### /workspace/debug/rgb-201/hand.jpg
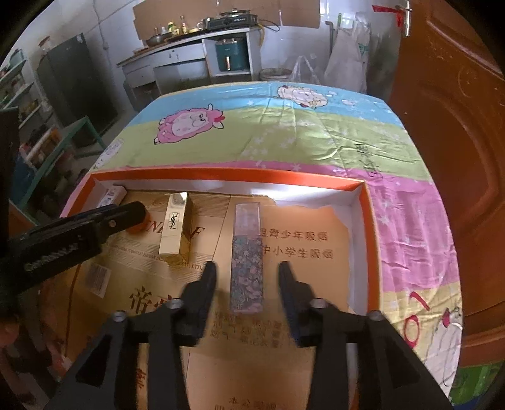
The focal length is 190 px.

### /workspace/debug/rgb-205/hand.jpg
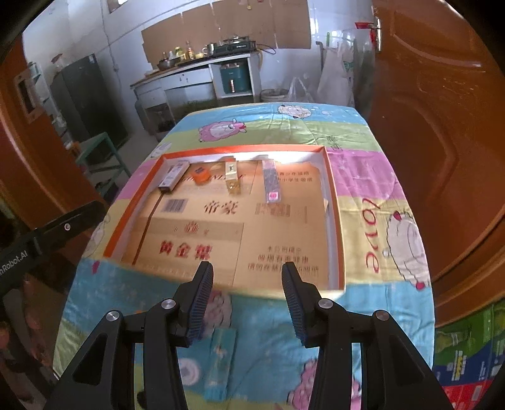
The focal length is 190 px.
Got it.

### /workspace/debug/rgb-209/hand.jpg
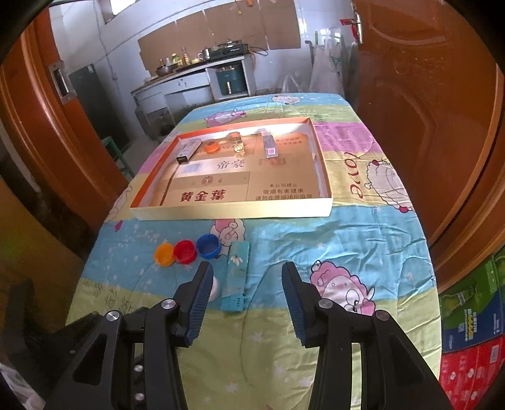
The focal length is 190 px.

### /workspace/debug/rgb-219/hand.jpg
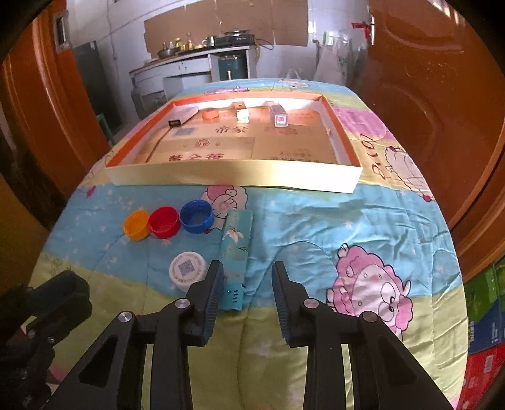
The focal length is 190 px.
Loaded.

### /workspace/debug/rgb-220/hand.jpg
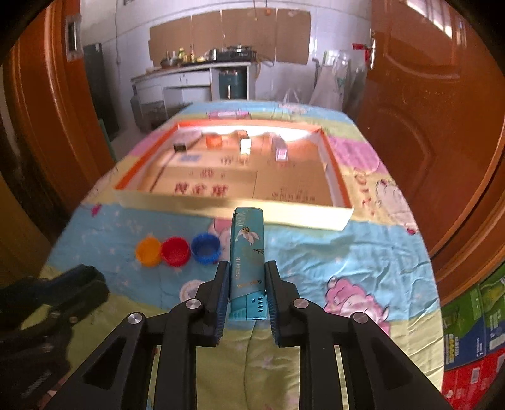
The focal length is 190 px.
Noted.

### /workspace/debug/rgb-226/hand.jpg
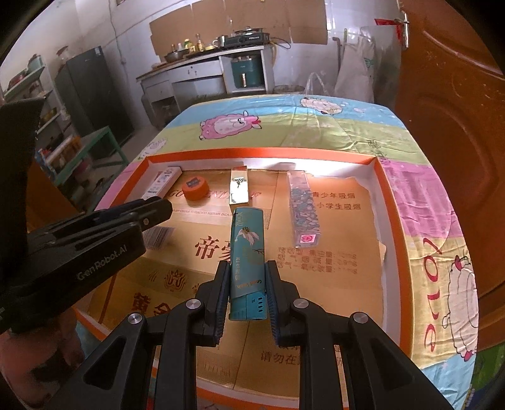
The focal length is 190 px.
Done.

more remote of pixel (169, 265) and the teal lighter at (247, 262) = pixel (169, 265)
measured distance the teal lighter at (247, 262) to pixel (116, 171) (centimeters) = 175.6
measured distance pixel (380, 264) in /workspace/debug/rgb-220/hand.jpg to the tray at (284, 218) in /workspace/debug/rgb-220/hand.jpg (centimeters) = 12.4
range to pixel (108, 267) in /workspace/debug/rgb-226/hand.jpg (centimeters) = 7.1
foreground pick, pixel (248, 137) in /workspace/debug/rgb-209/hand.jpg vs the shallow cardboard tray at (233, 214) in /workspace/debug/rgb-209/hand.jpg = shallow cardboard tray at (233, 214) in /workspace/debug/rgb-209/hand.jpg
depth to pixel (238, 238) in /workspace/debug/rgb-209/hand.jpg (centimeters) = 23.9
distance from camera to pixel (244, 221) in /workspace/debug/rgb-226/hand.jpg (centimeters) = 13.9
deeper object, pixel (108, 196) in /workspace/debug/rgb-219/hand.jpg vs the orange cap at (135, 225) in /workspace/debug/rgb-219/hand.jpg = pixel (108, 196) in /workspace/debug/rgb-219/hand.jpg
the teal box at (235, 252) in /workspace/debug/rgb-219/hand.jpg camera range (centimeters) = 14.1
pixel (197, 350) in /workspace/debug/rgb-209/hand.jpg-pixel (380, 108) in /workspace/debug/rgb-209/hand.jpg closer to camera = pixel (197, 350) in /workspace/debug/rgb-209/hand.jpg
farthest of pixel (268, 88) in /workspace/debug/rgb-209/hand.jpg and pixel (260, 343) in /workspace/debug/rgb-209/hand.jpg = pixel (268, 88) in /workspace/debug/rgb-209/hand.jpg
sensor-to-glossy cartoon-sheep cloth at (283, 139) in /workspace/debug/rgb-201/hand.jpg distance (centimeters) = 21.8
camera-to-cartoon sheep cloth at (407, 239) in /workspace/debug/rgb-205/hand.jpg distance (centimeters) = 19.6
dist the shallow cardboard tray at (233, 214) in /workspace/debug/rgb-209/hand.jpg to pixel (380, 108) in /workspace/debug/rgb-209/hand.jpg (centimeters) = 83.4
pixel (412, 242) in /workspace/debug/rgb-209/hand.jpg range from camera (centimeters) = 18.1
